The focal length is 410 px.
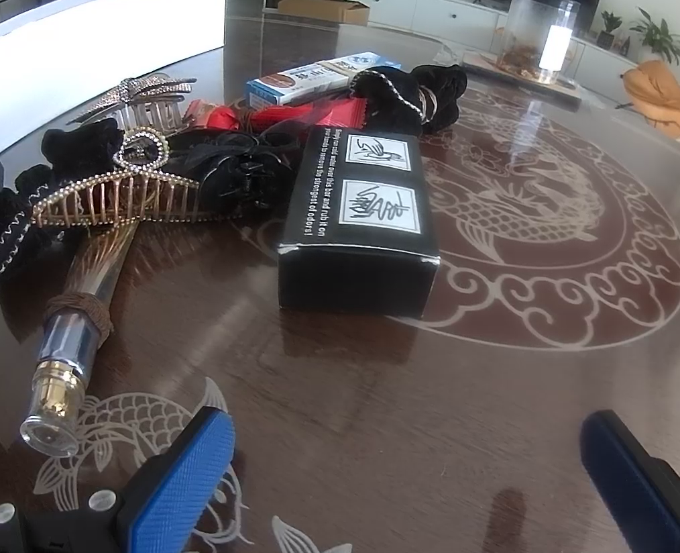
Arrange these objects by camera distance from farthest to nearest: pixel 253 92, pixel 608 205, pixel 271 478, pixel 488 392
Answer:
pixel 253 92, pixel 608 205, pixel 488 392, pixel 271 478

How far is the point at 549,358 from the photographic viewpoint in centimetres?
15.2

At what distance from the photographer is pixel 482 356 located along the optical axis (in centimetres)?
15.3

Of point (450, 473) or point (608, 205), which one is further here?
point (608, 205)

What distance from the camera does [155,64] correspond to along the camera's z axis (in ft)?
1.244

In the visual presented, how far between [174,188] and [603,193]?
0.942 feet

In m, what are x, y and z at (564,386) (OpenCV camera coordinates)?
(0.088, 0.044, 0.142)

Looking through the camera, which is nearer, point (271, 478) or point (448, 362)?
point (271, 478)

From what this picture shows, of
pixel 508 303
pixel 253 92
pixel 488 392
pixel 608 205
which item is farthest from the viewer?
pixel 253 92

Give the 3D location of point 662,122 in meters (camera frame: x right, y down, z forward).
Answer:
(1.397, -0.719, 1.326)

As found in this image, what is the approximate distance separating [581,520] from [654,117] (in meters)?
1.981

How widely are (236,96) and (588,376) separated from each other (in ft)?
1.080

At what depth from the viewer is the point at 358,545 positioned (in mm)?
102

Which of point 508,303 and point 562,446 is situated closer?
point 562,446

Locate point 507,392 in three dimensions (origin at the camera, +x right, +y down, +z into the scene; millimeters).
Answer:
(62, 44, 141)

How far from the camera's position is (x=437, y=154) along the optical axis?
0.887 ft

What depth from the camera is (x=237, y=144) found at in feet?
0.602

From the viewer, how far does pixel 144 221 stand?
20.0cm

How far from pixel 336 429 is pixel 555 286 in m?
0.130

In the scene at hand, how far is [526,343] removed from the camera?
0.516ft

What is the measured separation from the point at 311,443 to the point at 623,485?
0.093m

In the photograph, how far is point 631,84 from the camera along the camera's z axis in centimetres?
146.4

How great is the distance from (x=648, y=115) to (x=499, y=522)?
6.644ft
